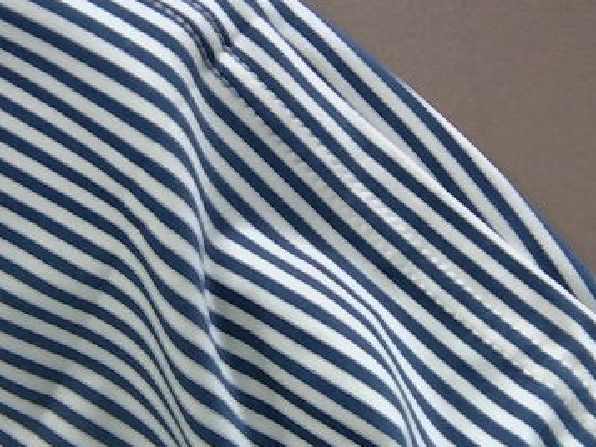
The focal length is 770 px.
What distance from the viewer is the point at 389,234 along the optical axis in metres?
0.17

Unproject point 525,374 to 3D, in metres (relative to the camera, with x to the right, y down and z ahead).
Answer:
(0.049, 0.033, 0.168)

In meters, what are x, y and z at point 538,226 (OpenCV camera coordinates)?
(0.053, 0.001, 0.174)

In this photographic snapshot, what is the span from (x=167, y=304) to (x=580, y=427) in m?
0.09

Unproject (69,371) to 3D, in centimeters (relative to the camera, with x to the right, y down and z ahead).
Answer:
(-5.4, 3.5, 17.8)

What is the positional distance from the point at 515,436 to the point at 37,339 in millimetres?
110

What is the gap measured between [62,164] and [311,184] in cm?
5.8

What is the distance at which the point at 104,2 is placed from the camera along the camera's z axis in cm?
17.7

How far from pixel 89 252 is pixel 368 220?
0.06 meters

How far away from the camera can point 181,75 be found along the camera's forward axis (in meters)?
0.17

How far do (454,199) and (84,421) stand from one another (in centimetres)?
9.9

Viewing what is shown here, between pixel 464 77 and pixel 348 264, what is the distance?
0.173ft

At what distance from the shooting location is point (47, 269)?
6.96 inches

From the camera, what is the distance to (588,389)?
0.17 m

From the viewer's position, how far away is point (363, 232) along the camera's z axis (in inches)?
6.82

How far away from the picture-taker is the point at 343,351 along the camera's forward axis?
6.52 inches

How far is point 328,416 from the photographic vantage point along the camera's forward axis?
165mm

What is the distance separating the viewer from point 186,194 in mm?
171
